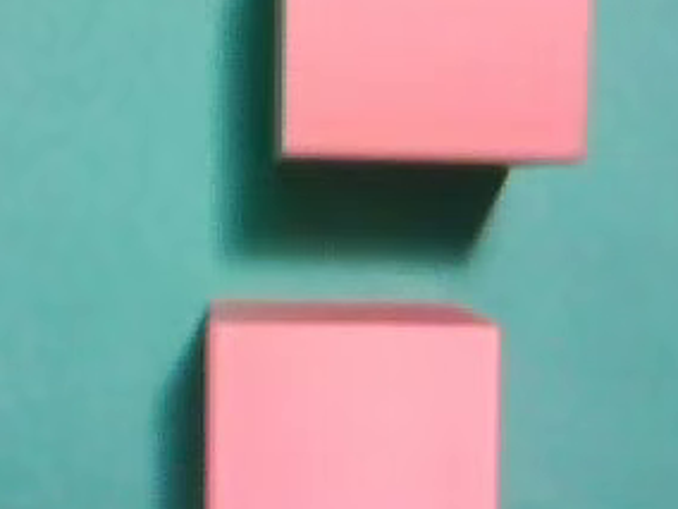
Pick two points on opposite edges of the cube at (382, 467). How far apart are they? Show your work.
True span ≈ 3.0 cm
Edge pixels: (201, 467), (500, 467)
Span in the image = 500 - 201 = 299 px
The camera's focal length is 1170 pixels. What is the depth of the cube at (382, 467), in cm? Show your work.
Distance = focal length · true span / span in the image = 1170 · 3.0 / 299 = 11.7 cm
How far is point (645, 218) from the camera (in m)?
0.147
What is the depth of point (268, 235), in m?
0.145
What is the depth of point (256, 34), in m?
0.143
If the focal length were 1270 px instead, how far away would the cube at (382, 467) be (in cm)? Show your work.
Distance = focal length · true span / span in the image = 1270 · 3.0 / 299 = 12.7 cm
